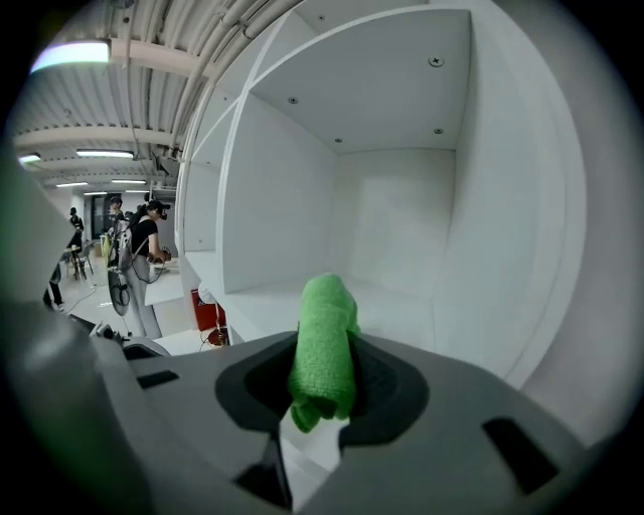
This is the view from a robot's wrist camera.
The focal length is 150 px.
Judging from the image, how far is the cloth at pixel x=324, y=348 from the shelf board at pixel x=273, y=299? The distance is about 14 cm.
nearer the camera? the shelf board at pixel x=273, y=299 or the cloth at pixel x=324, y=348 The cloth sits closer.
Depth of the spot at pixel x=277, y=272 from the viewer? I'd estimate 26 cm.
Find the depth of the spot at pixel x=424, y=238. Looks like 26 cm.
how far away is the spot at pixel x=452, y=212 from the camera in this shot Somewhere near 22 cm.
